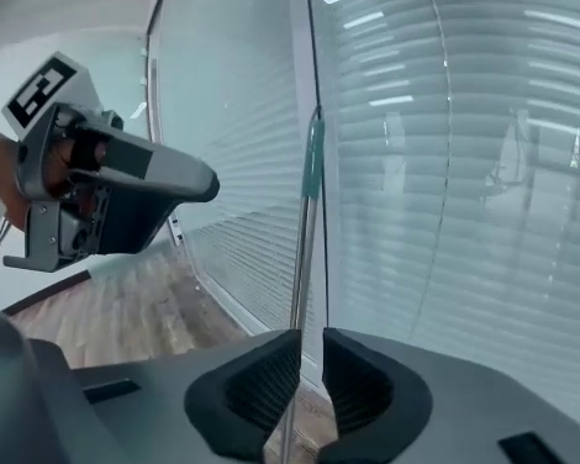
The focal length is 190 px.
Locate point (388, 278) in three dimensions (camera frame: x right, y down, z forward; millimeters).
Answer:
(139, 67, 240)

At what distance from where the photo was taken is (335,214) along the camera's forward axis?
0.880 ft

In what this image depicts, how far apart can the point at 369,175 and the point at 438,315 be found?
0.211 meters

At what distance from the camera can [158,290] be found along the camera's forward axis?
3.927 ft

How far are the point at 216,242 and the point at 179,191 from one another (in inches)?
25.47

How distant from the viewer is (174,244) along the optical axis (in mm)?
2004

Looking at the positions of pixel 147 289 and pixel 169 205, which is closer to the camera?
pixel 169 205

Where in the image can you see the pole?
(305, 222)

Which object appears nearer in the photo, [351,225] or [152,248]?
[351,225]

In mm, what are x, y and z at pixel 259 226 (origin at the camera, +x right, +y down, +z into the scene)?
(-73, -13, 451)

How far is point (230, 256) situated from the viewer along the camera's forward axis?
668 mm

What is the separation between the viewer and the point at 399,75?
0.470ft

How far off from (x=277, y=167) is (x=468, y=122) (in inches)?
11.44

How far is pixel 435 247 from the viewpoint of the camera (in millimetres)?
177

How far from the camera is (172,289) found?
1207 millimetres

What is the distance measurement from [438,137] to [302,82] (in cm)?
19.3

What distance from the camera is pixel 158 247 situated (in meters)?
1.883

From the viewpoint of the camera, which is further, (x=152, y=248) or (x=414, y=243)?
(x=152, y=248)
